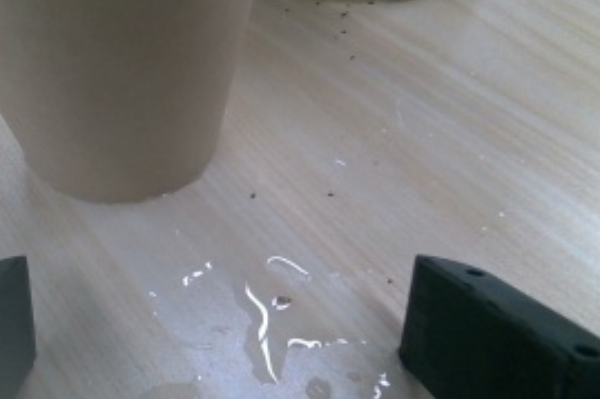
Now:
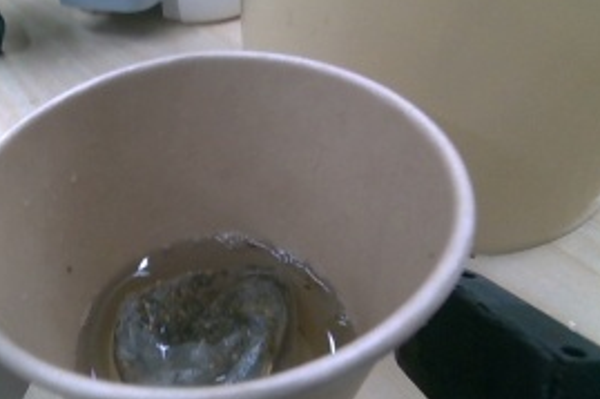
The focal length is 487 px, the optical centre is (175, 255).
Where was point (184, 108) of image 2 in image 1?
out of view
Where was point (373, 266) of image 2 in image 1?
out of view
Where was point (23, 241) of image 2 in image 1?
out of view
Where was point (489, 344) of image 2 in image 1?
on the gripper
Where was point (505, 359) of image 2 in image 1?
on the gripper
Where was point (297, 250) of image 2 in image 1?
out of view
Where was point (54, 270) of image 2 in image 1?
out of view
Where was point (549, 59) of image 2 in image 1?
out of view
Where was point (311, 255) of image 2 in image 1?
out of view
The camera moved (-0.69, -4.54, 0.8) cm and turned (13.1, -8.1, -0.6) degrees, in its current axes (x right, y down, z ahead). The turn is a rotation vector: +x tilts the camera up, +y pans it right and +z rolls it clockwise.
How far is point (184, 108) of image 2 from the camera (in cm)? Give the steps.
Match in image 1: out of view, so can't triangulate
Depth ≈ 8.8 cm
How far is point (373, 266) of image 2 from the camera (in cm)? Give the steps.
Match in image 1: out of view, so can't triangulate
Depth ≈ 8.2 cm
